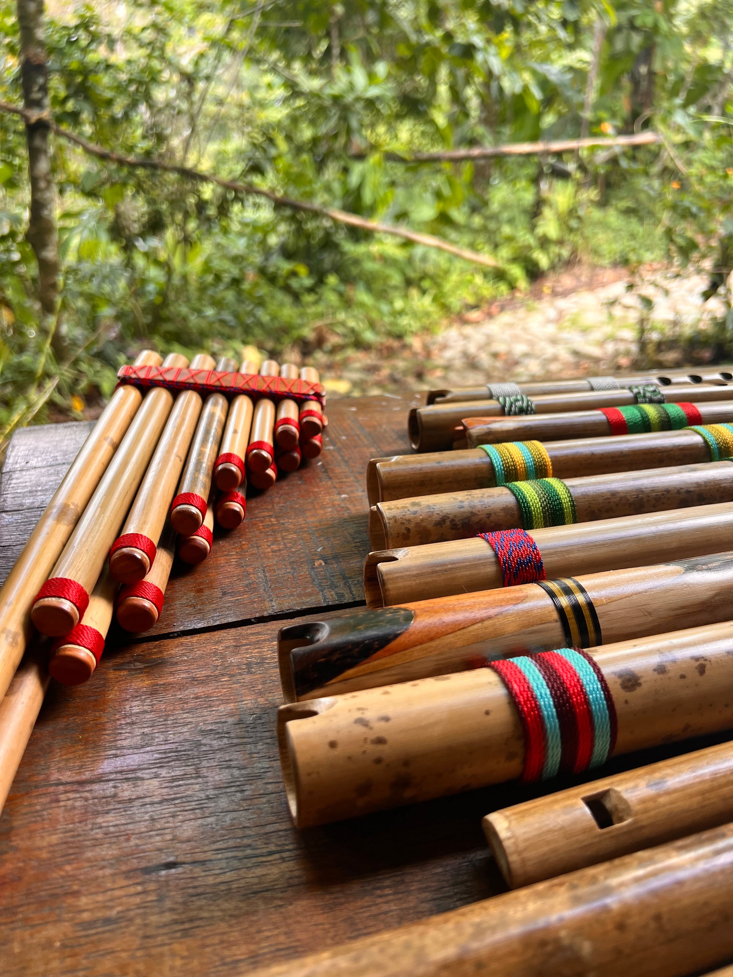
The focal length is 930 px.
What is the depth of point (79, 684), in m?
0.30
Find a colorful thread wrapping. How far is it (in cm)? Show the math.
Position in the image: (560, 711)
Edge pixels: (539, 653), (582, 770)
Size in the image = √((582 - 539)² + (770 - 653)²) = 125 px
Actual size ≈ 3.4 cm
Depth = focal length · actual size / size in the image = 930 · 3.4 / 125 = 25.3 cm
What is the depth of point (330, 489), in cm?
42.0
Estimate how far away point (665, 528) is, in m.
0.32
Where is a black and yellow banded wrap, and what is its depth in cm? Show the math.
Position in the image: (574, 611)
Edge pixels: (556, 579), (594, 647)
Size in the image = √((594 - 556)² + (647 - 579)²) = 78 px
Actual size ≈ 2.3 cm
Depth = focal length · actual size / size in the image = 930 · 2.3 / 78 = 27.4 cm
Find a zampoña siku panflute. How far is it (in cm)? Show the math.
Position in the image: (103, 518)
Edge pixels: (46, 633), (181, 355)
Size in the image = √((181 - 46)² + (633 - 355)²) = 309 px
Actual size ≈ 10.7 cm
Depth = focal length · actual size / size in the image = 930 · 10.7 / 309 = 32.2 cm
